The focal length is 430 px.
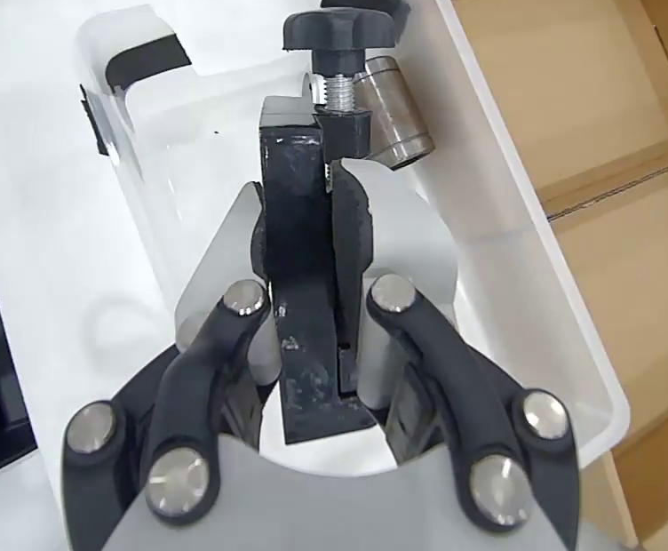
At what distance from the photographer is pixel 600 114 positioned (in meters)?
0.36

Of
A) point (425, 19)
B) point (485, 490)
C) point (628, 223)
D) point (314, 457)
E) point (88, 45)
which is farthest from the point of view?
point (628, 223)

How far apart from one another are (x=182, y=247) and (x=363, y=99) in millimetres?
150

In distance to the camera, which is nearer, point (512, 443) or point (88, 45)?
point (512, 443)

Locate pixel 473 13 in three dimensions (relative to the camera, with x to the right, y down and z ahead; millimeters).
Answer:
(118, -223, 331)

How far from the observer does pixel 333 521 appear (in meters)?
0.06

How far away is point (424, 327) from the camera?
8.7 centimetres

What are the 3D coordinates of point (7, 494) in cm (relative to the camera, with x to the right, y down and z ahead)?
(-37.2, 24.8, 51.9)

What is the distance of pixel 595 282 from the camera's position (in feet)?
1.16

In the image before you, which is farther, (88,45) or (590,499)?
(590,499)

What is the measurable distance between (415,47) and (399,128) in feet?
0.20

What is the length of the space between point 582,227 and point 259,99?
0.28 m

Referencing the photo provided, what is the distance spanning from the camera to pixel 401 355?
88 mm

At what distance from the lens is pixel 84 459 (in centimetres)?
7.2

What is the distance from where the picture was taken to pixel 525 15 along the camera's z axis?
34.5 centimetres

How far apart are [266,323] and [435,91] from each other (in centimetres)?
22.9

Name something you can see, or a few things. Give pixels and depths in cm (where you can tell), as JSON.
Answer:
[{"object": "black clamp block", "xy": [304, 275], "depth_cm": 12.3}, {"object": "clear plastic tray", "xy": [552, 275]}, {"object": "black knob", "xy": [339, 29], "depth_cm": 11.3}, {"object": "short metal cylinder", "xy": [397, 123], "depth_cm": 25.9}]

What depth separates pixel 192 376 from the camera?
0.258ft
